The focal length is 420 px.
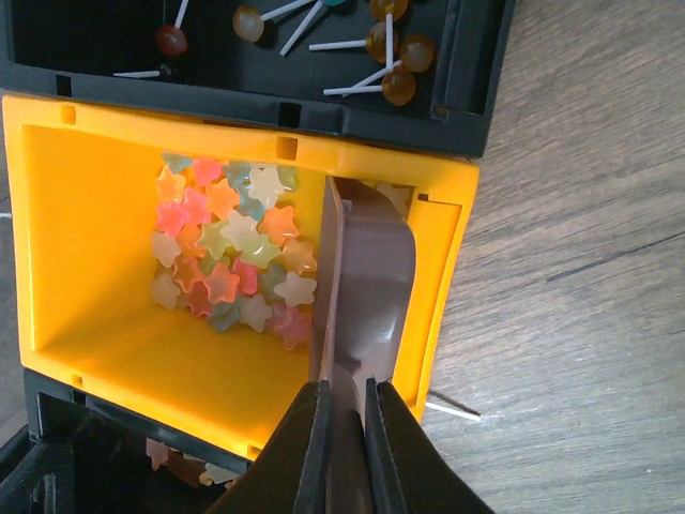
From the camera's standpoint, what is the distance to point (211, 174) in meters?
0.215

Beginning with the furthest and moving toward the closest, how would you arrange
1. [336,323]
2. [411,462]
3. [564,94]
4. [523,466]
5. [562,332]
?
1. [523,466]
2. [562,332]
3. [564,94]
4. [336,323]
5. [411,462]

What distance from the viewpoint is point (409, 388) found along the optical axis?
156mm

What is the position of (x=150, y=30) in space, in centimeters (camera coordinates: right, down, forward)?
(-9.2, -11.0, 20.1)

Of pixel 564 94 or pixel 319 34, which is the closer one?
pixel 564 94

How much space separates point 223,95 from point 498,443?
20.3 centimetres

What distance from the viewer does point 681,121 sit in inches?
6.23

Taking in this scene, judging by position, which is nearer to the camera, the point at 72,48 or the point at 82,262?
the point at 72,48

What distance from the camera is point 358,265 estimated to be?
0.333 feet

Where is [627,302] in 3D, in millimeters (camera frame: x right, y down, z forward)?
(124, 20, 178)

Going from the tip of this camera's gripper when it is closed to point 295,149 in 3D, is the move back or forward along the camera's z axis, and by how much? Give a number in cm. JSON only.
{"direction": "forward", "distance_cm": 3.5}

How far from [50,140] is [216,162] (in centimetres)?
7.0

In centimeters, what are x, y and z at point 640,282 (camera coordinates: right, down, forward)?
(12.7, 1.1, 17.5)

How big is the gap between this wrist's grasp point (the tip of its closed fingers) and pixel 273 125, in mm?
82

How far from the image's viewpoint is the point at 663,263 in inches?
6.72

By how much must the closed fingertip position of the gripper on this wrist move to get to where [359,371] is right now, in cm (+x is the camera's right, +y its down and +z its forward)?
(0.3, -0.5, 1.2)

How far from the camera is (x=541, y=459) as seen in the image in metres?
0.206

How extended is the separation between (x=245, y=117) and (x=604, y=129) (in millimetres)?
141

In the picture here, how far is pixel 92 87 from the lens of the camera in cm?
14.5

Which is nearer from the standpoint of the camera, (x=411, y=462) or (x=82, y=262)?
(x=411, y=462)

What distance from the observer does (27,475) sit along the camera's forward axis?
19.5 cm

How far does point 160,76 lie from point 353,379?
0.183 meters

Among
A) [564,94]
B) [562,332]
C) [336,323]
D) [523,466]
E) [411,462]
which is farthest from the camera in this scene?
[523,466]

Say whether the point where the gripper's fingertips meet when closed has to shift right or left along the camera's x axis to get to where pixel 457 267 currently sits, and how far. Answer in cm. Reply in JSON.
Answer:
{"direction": "right", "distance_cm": 5.4}

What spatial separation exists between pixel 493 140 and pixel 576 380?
117 mm

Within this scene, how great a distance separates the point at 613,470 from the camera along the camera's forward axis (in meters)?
0.196

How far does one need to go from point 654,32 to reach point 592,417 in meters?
0.163
